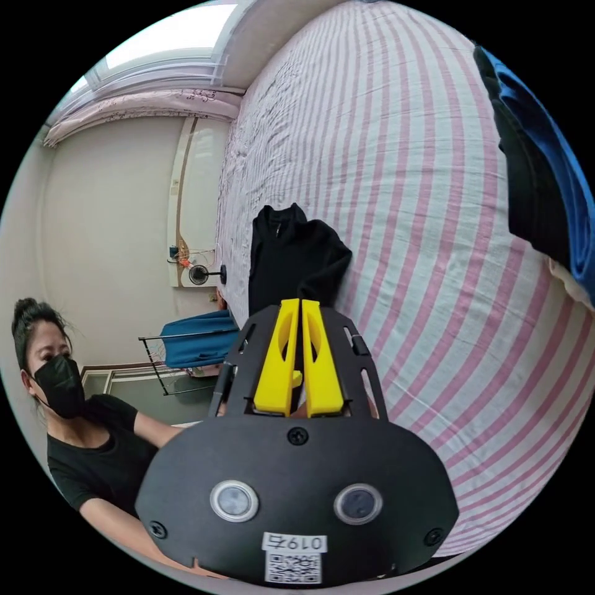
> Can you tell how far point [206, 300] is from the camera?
2.07 metres
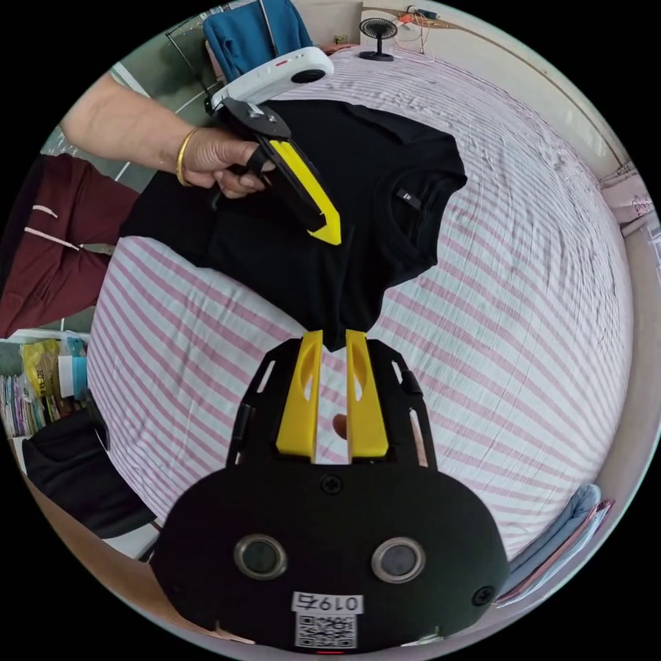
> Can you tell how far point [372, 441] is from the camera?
0.06 metres
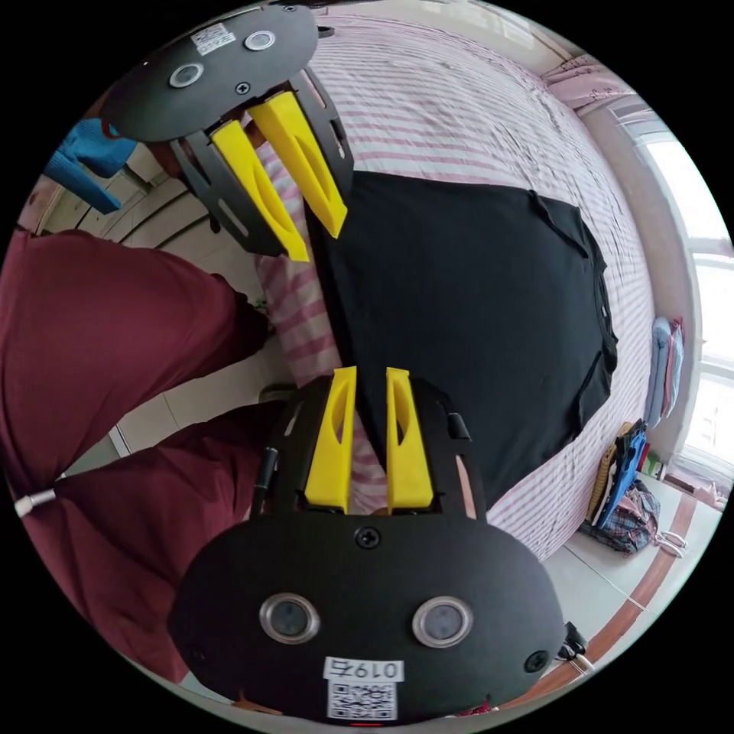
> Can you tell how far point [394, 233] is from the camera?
0.20 metres
